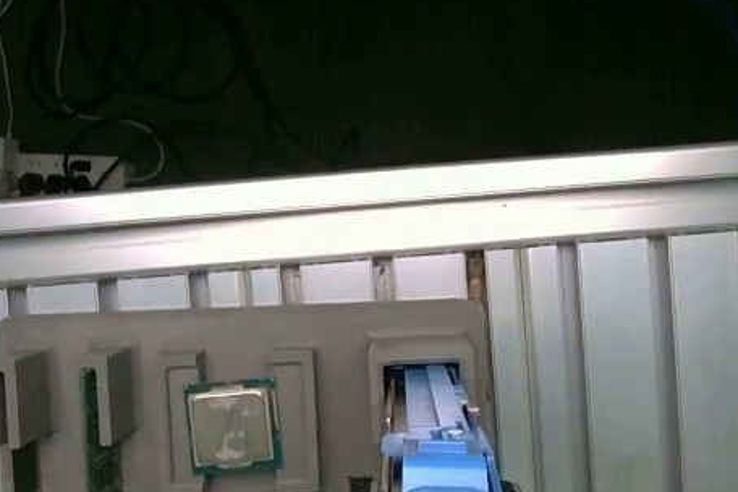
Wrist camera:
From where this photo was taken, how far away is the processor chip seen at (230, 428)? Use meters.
around 0.26m
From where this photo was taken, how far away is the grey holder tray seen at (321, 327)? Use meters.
around 0.27m
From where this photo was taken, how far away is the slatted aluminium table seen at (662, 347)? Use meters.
around 0.28m
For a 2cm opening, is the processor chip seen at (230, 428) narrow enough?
no
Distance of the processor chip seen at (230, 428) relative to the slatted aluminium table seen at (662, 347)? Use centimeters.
around 19cm
